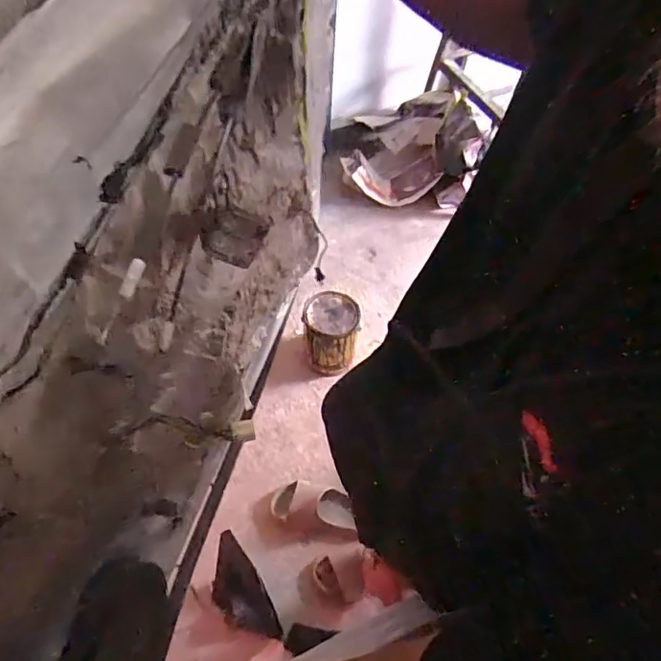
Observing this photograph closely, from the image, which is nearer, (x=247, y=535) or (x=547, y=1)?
(x=547, y=1)

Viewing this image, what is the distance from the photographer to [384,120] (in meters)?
2.214

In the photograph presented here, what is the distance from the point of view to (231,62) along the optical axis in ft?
1.538

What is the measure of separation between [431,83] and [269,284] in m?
1.619

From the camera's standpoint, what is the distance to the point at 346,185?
6.910ft

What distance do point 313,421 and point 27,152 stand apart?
4.446ft

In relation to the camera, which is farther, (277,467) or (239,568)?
(277,467)

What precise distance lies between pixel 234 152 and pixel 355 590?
1143mm

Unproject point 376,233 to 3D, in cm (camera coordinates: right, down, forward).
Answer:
(17.3, -36.2, 199.4)

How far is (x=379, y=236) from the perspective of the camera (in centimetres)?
197.8

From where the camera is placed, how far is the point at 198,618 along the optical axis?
1.334m

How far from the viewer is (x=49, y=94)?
29.1 centimetres

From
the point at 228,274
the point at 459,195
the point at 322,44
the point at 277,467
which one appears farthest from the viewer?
the point at 459,195

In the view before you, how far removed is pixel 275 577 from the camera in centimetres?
130.9

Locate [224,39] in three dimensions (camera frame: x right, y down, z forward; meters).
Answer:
(-0.087, -0.239, 0.441)

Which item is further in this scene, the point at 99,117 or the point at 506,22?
the point at 506,22

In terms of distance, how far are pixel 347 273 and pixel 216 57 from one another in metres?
1.477

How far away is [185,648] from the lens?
1299 millimetres

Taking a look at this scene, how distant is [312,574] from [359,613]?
14.3 cm

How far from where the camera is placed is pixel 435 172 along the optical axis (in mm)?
2029

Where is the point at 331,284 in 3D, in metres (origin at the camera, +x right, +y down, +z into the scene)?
(0.005, -0.160, 1.889)

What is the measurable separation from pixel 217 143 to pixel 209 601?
1221 millimetres

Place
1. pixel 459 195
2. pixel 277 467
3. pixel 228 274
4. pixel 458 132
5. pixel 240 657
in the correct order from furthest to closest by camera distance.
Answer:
pixel 459 195
pixel 458 132
pixel 277 467
pixel 240 657
pixel 228 274
